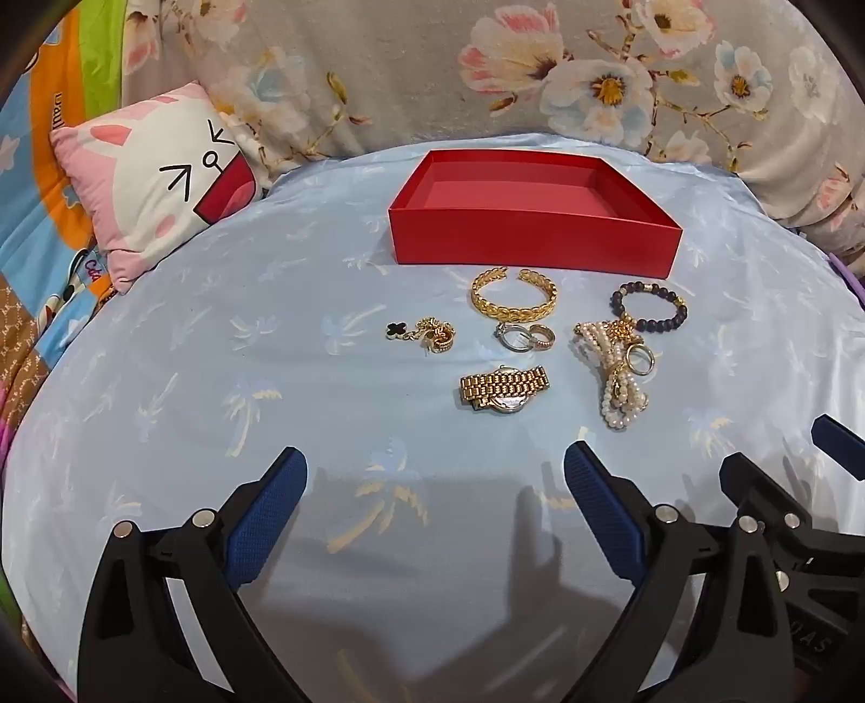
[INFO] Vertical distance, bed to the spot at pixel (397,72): 18 centimeters
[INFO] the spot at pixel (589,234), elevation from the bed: 4 centimeters
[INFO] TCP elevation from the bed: 2 centimeters
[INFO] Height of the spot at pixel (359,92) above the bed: 15 centimeters
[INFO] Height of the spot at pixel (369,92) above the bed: 15 centimeters
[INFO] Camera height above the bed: 13 centimeters
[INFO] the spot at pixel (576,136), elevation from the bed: 6 centimeters
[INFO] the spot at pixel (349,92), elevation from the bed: 16 centimeters
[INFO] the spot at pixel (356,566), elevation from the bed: 0 centimeters
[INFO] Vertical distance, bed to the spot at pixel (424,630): 0 centimeters
